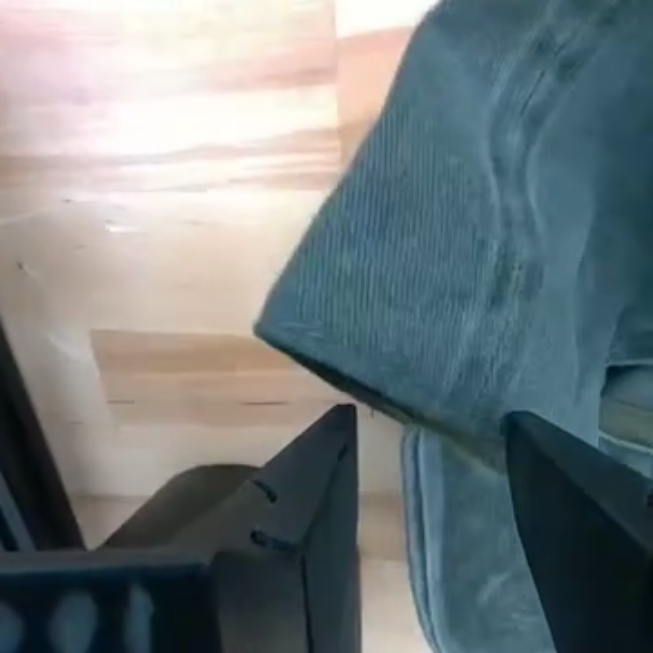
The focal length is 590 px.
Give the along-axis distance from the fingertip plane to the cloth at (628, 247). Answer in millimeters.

about 39 mm

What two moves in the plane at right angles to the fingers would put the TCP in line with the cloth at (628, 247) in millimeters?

47 mm to the right, 27 mm up

